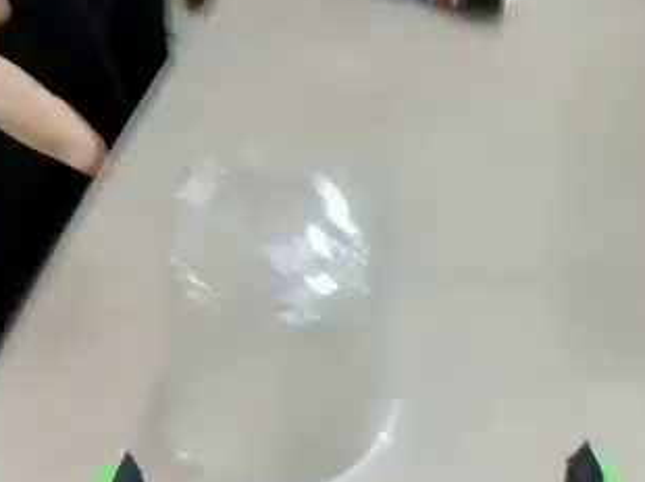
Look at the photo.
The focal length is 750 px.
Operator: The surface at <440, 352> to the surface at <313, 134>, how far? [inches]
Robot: 4.9 inches
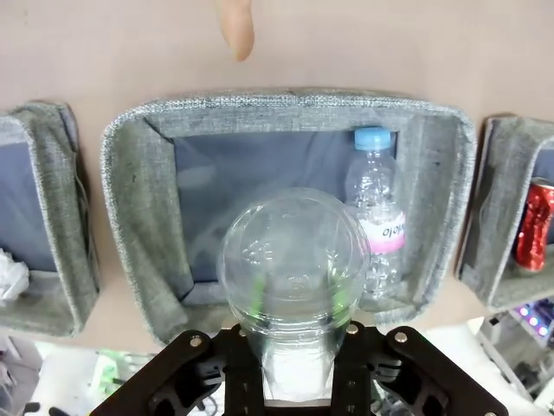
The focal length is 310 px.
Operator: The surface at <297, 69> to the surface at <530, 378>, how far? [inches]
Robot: 144.3 inches
